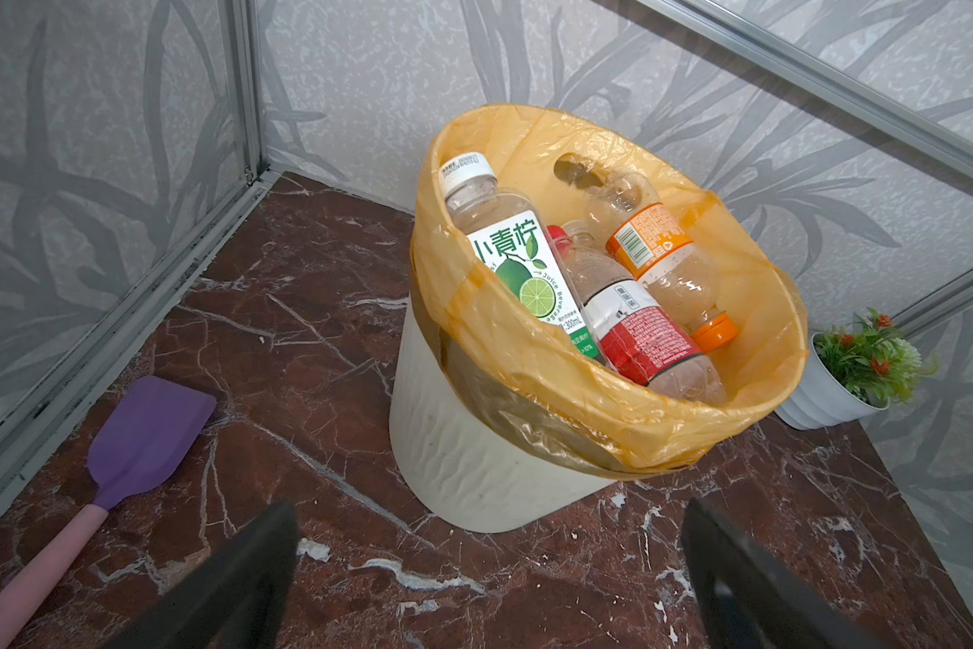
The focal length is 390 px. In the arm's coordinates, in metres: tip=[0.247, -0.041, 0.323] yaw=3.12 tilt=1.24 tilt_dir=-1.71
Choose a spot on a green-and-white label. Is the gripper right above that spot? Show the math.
Green-and-white label: pixel (511, 246)
Spot straight below the gripper: (355, 643)
Offset right in the picture ~ 0.031 m
Offset up in the picture ~ 0.155 m
Picture right, in the arm's axes = (cos(yaw), sin(yaw)) = (cos(3.12), sin(3.12)) = (-1.000, 0.022)
Picture up, in the arm's axes = (-sin(yaw), cos(yaw)) = (-0.022, -1.000)
Move = offset right * picture right + offset up * picture up = 0.031 * (-1.000, 0.022) + 0.155 * (-0.022, -1.000) = (-0.034, -0.154) m
Goal = tip + move = (0.247, -0.041) + (-0.034, -0.154) = (0.213, -0.195) m
Distance to move = sqrt((-0.034)**2 + (-0.154)**2) = 0.158 m
Lined up (within 0.02 m)? 0.158 >= 0.02, so no
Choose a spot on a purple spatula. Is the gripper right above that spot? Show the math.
Purple spatula: pixel (143, 441)
Spot straight below the gripper: (355, 643)
Offset right in the picture ~ -0.207 m
Offset up in the picture ~ 0.122 m
Picture right, in the arm's axes = (cos(yaw), sin(yaw)) = (cos(3.12), sin(3.12)) = (-1.000, 0.022)
Picture up, in the arm's axes = (-sin(yaw), cos(yaw)) = (-0.022, -1.000)
Move = offset right * picture right + offset up * picture up = -0.207 * (-1.000, 0.022) + 0.122 * (-0.022, -1.000) = (0.204, -0.127) m
Goal = tip + move = (0.247, -0.041) + (0.204, -0.127) = (0.451, -0.168) m
Distance to move = sqrt(0.204**2 + (-0.127)**2) = 0.240 m
Lined up (within 0.02 m)? 0.240 >= 0.02, so no
